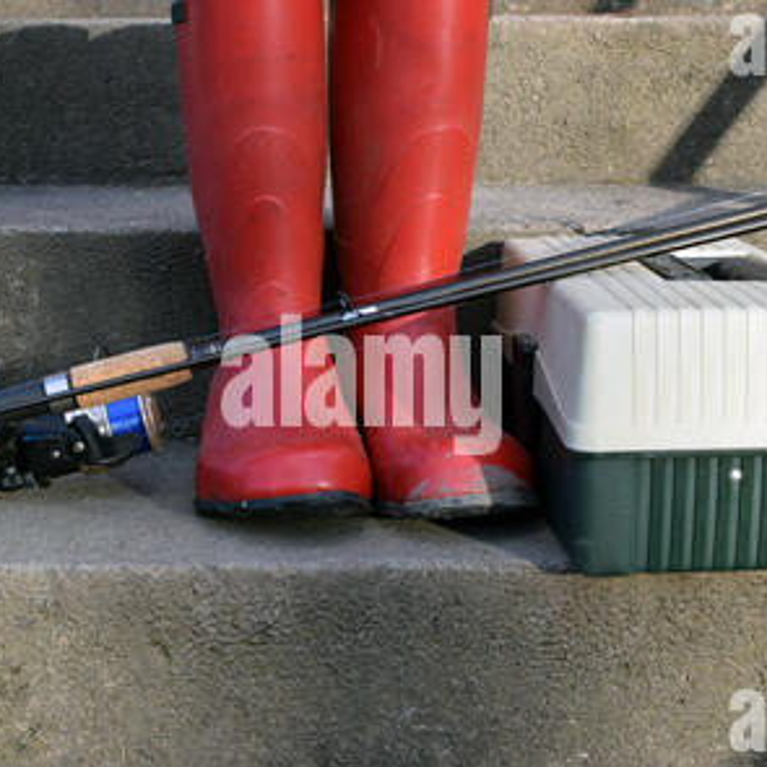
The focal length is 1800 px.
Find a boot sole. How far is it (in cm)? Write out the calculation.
Pixel: (289, 505)
Endpoints: (196, 510), (370, 505)
Size in pixels = √((370 - 196)² + (510 - 505)²) = 174 px
Physical size ≈ 10.5 cm
Distance = focal length × physical size / size in pixels = 1800 × 10.5 / 174 = 108.6 cm
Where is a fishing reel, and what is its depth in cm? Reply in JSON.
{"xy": [32, 435], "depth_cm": 115.1}
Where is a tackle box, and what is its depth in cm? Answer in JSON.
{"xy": [705, 412], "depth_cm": 102.4}
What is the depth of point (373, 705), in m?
1.061
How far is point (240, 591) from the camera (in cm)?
105.2
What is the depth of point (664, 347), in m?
1.018
